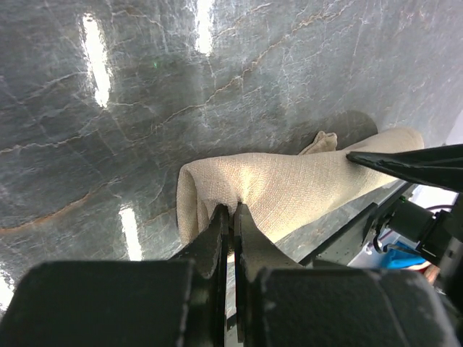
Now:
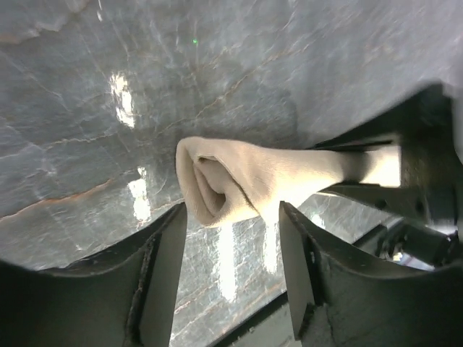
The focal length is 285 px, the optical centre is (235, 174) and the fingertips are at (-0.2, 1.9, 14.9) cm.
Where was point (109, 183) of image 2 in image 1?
[88, 197]
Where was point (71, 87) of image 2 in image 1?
[20, 66]
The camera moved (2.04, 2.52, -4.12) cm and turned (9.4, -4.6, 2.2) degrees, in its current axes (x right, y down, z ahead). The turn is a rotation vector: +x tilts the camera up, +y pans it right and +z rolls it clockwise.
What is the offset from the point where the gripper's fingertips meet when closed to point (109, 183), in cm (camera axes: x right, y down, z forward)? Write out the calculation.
Match in image 1: (88, 197)
Lens distortion: small
Without the rotation = (88, 197) rotated by (-9.4, 4.6, -2.2) degrees = (114, 249)
Shift in y = 249 - 183 = 66 px
Pixels from centre = 249 - 174 = 75 px
Depth = (focal length * move down - pixels from centre * move ahead) / shift = (285 * 2.52 - 75 * (-4.12)) / 66 = (718.2 - (-309)) / 66 = 1027.2 / 66 = 15.6 cm
Right of the camera = (x - centre x) * depth / focal length = (109 - 235) * 15.6 / 285 = -6.9 cm
Down from the camera = (y - centre y) * depth / focal length = (183 - 174) * 15.6 / 285 = 0.5 cm
Offset = (right, down, depth) - fingertips = (-6.9, 0.5, 15.6) - (-0.2, 1.9, 14.9) = (-6.7, -1.4, 0.7) cm
Between the fingers? no
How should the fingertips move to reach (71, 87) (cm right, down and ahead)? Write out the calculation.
Match in image 1: (20, 66)
Lens distortion: small
Without the rotation = (20, 66) rotated by (-9.4, 4.6, -2.2) degrees = (59, 128)
Shift in y = 128 - 87 = 41 px
Pixels from centre = 128 - 174 = -46 px
Depth = (focal length * move down - pixels from centre * move ahead) / shift = (285 * 2.52 - (-46) * (-4.12)) / 41 = (718.2 - 189.52) / 41 = 528.68 / 41 = 12.9 cm
Right of the camera = (x - centre x) * depth / focal length = (71 - 235) * 12.9 / 285 = -7.4 cm
Down from the camera = (y - centre y) * depth / focal length = (87 - 174) * 12.9 / 285 = -3.9 cm
Offset = (right, down, depth) - fingertips = (-7.4, -3.9, 12.9) - (-0.2, 1.9, 14.9) = (-7.2, -5.8, -2.0) cm
Between the fingers? no
